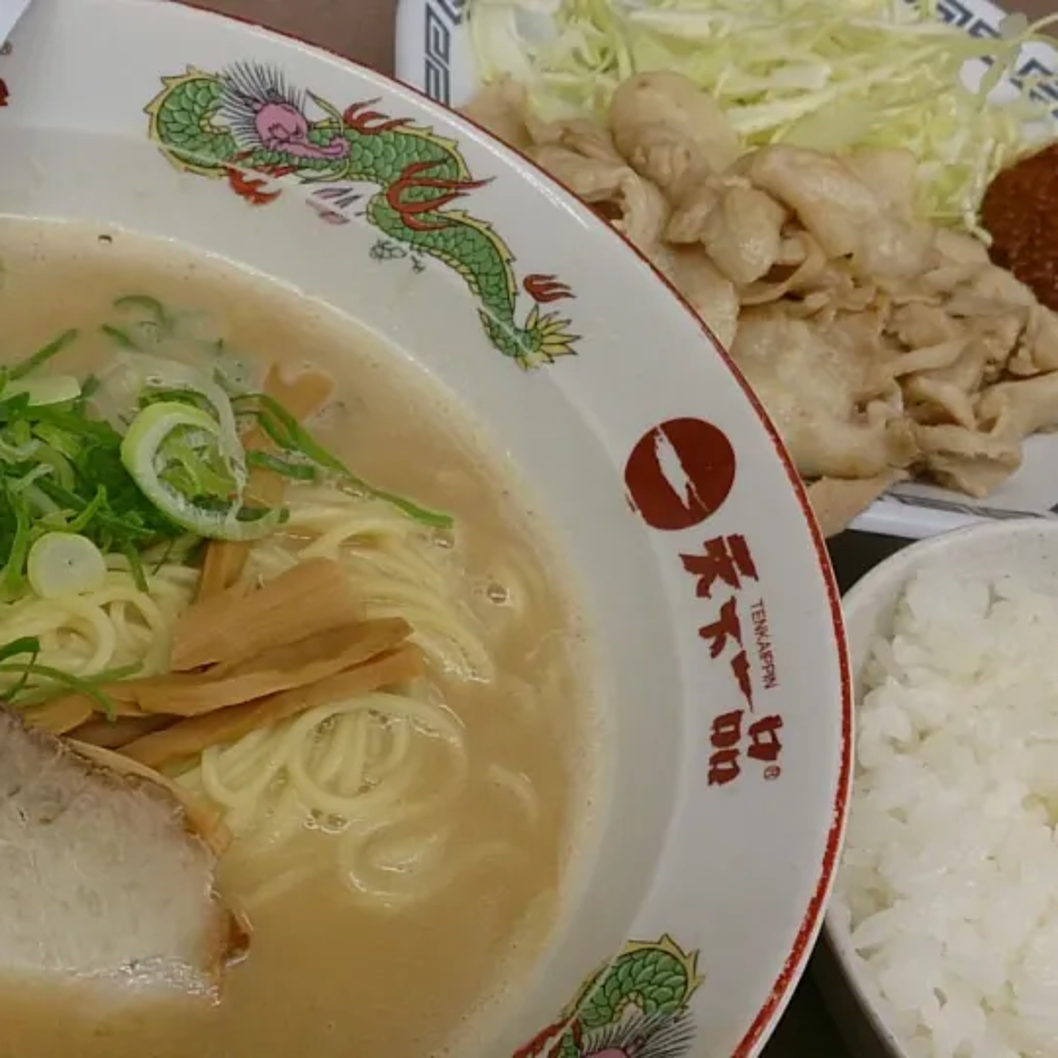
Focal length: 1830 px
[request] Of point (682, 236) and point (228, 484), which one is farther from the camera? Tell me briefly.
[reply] Point (682, 236), I'd say.
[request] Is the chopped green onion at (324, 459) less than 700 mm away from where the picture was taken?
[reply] Yes
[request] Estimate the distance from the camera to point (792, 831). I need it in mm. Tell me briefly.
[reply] Maybe 217 mm.
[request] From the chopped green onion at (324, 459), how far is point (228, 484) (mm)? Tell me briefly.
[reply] Best guess: 19 mm.
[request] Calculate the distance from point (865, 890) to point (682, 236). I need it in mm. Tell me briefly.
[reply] Just about 120 mm.
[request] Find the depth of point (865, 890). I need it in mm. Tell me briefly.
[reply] 260 mm or so.
